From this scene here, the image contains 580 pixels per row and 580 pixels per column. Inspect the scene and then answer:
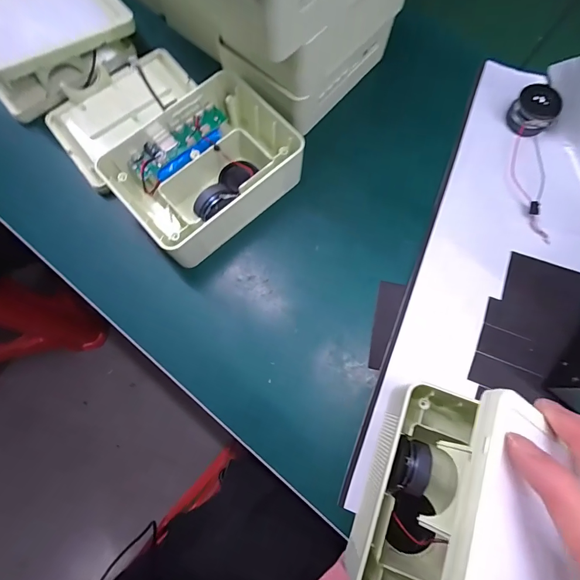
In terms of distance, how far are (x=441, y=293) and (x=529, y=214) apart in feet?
0.356

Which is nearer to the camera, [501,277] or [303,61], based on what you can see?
[303,61]

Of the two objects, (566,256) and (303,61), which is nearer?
(303,61)

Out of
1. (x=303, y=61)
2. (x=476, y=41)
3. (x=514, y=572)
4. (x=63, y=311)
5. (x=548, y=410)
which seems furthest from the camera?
(x=63, y=311)

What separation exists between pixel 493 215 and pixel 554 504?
0.238 metres

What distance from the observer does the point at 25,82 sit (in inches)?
12.67

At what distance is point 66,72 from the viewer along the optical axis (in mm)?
331

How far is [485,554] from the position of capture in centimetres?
15.0

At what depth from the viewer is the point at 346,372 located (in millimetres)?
401

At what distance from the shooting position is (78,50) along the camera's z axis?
33.3 centimetres

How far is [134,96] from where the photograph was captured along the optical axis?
328mm

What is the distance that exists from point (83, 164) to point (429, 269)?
1.056ft

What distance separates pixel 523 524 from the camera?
0.543ft

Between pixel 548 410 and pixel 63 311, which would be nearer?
pixel 548 410

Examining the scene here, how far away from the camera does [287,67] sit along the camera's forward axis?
10.52 inches

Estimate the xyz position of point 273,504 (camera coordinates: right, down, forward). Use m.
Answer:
(-0.017, 0.223, 0.367)

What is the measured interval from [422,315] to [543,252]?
0.124 m

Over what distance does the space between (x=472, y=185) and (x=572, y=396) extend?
190mm

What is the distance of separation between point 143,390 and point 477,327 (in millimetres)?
1213

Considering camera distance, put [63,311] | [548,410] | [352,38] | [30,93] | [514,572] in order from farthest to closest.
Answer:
[63,311] > [30,93] > [352,38] > [548,410] > [514,572]

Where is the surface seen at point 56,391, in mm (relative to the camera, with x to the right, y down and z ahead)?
(-695, 301, 1053)

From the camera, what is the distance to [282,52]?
24.1 cm

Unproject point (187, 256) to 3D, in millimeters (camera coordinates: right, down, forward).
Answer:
(-83, -27, 286)
